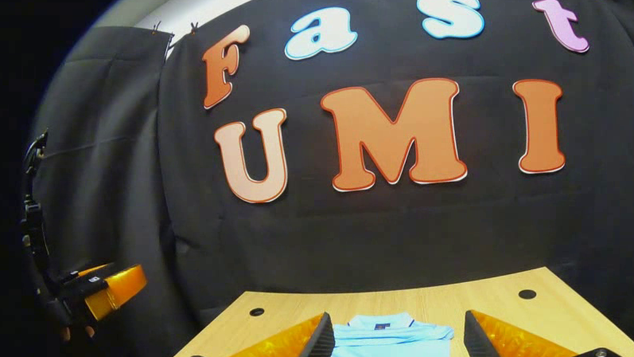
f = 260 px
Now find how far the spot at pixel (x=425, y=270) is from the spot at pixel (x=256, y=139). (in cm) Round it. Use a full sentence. The distance of the spot at pixel (x=256, y=139) from the spot at pixel (x=425, y=270) is about 66 cm.
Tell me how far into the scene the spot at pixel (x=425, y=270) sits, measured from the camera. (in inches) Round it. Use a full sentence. Seen from the camera, the spot at pixel (x=425, y=270) lies at a depth of 25 in.
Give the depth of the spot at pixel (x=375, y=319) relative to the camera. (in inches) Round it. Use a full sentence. The spot at pixel (x=375, y=319) appears at a camera distance of 21 in.
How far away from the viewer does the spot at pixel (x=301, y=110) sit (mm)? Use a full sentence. From the lens, the spot at pixel (x=301, y=110) is about 671 mm away.
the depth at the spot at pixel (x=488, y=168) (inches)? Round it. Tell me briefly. The spot at pixel (x=488, y=168) sits 21 in from the camera.
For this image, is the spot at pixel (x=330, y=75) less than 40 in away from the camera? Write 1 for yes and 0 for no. 1
